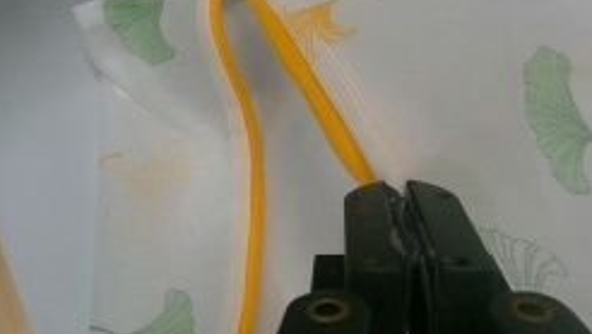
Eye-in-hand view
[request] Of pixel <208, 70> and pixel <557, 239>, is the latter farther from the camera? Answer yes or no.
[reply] no
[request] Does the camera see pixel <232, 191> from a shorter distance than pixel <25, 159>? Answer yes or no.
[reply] yes
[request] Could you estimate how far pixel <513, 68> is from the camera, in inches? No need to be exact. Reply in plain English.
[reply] It's roughly 10 inches from the lens.
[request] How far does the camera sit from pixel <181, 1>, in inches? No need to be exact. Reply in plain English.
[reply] Approximately 10 inches.
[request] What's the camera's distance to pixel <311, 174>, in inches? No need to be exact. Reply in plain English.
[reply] About 10 inches.
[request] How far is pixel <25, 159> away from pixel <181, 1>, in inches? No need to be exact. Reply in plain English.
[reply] Around 5 inches.
